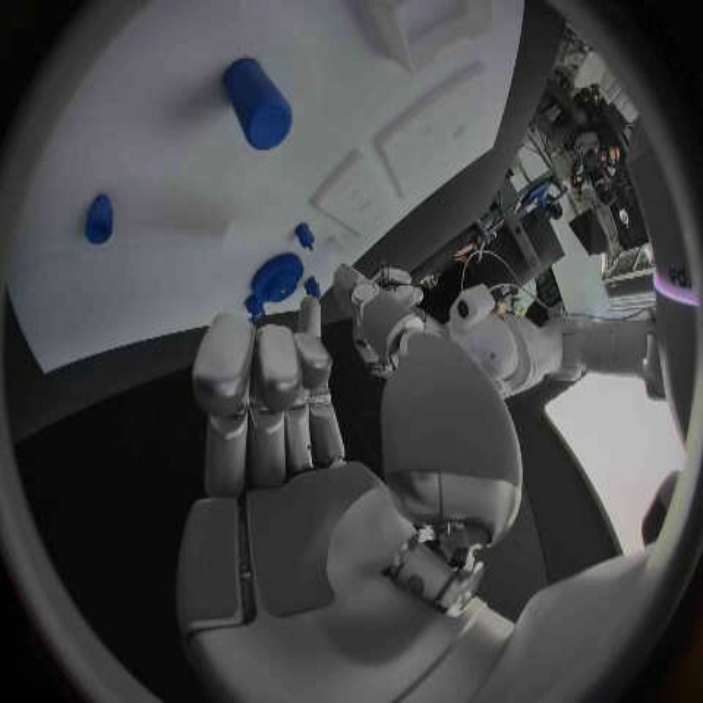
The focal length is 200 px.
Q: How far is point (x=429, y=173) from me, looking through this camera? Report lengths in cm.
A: It's about 18.9 cm away.
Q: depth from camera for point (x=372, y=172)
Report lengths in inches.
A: 5.8 in.
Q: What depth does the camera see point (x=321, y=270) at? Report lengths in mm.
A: 274 mm from the camera.
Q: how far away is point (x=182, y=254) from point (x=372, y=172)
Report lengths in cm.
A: It comes to 16.4 cm.
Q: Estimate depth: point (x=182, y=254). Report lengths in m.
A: Roughly 0.107 m from the viewpoint.
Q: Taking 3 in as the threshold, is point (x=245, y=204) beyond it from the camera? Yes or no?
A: yes
